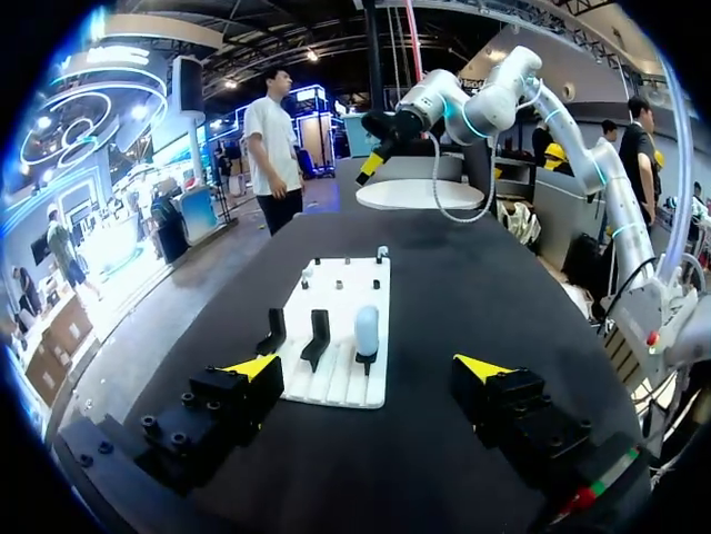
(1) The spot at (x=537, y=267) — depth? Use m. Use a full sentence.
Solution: The distance between the lens and the spot at (x=537, y=267) is 0.39 m.
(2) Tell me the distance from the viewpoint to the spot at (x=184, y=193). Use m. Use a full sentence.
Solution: Looking through the camera, the spot at (x=184, y=193) is about 2.19 m away.
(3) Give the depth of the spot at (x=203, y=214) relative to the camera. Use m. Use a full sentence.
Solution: The spot at (x=203, y=214) lies at roughly 2.57 m from the camera.
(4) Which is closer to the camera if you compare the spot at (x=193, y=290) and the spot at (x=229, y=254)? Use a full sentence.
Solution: Between the spot at (x=193, y=290) and the spot at (x=229, y=254), the one more in the foreground is the spot at (x=193, y=290).
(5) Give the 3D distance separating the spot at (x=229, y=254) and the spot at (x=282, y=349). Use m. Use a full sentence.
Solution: The distance separating the spot at (x=229, y=254) and the spot at (x=282, y=349) is roughly 2.48 m.
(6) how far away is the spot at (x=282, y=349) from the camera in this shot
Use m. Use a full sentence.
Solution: From the viewpoint of this photo, the spot at (x=282, y=349) is 0.26 m away.
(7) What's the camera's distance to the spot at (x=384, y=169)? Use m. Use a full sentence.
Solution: In this image, the depth of the spot at (x=384, y=169) is roughly 1.38 m.
